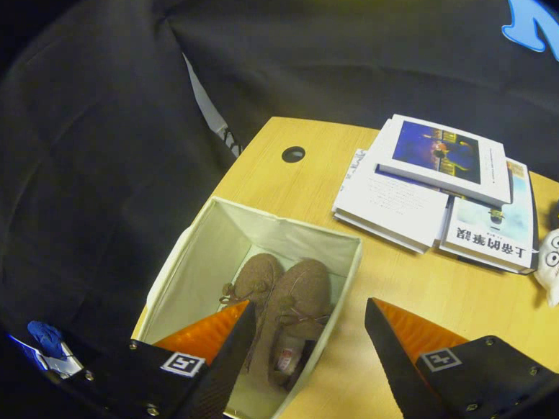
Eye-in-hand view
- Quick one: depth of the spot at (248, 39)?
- The depth is 19.8 inches.
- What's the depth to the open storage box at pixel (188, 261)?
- Maybe 11.1 inches.
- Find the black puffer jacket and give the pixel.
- The camera can't see the black puffer jacket from here.
